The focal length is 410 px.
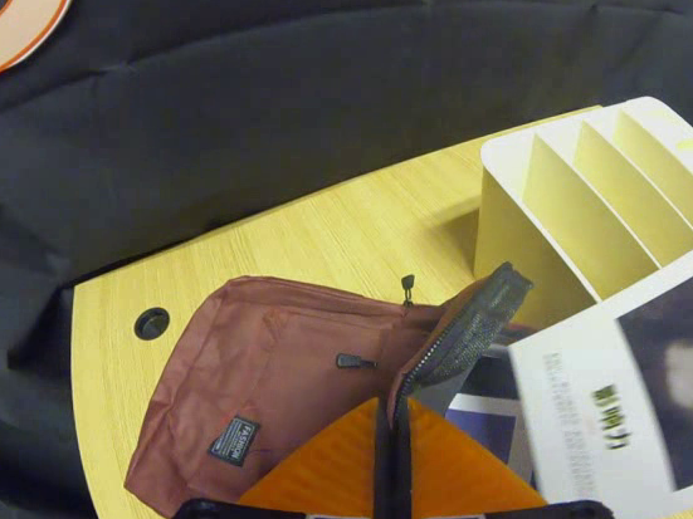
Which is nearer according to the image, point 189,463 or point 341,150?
point 189,463

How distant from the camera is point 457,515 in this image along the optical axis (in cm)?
7.2

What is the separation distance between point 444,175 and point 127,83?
504 mm

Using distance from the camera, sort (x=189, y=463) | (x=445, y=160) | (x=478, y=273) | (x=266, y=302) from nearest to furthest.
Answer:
(x=189, y=463) → (x=266, y=302) → (x=478, y=273) → (x=445, y=160)

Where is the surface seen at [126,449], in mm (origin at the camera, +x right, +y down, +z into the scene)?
(-275, 264, 390)

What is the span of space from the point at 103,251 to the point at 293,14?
457 millimetres

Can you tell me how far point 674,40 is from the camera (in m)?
0.548

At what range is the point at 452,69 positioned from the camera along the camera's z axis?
496mm

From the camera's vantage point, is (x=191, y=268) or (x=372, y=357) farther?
(x=191, y=268)

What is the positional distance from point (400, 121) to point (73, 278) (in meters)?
0.587

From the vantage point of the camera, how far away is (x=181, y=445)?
0.952 feet

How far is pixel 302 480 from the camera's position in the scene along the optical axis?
9.0 cm

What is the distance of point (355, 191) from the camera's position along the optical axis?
25.25 inches

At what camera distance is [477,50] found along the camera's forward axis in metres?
0.474

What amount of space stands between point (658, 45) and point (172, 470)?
3.687 feet

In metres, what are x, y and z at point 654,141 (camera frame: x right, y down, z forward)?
(0.401, -0.175, 0.392)

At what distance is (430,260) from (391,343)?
0.212m

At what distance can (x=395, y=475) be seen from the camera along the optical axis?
9.3cm

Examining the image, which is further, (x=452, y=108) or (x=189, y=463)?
(x=452, y=108)

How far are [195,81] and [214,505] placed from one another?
0.443 meters

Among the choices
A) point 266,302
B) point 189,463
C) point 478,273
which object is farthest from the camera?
point 478,273

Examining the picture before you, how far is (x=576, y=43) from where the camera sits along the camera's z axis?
502 mm

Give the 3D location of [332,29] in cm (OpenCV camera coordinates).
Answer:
(-2.1, -29.4, 38.7)
